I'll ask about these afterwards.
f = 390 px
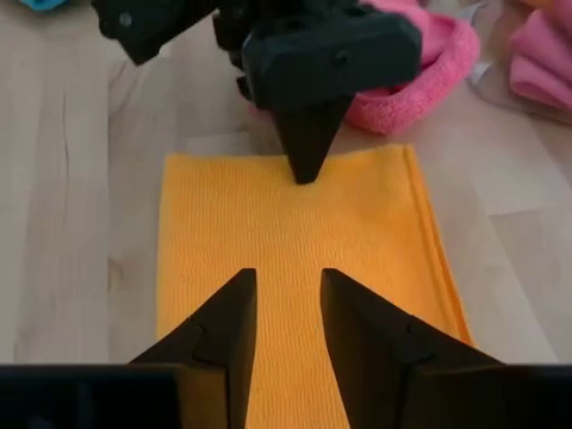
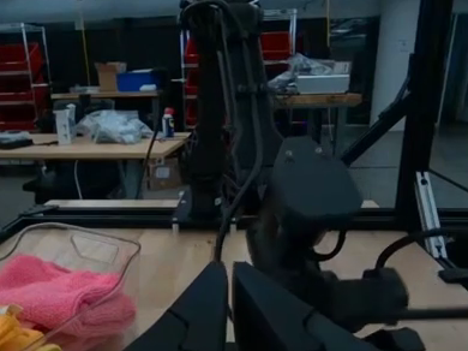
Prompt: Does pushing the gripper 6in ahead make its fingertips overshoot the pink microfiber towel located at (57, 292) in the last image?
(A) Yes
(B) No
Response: (B)

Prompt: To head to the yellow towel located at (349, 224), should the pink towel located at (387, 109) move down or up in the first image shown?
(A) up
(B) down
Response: (B)

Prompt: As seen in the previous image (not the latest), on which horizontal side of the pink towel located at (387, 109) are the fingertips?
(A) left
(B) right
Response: (A)

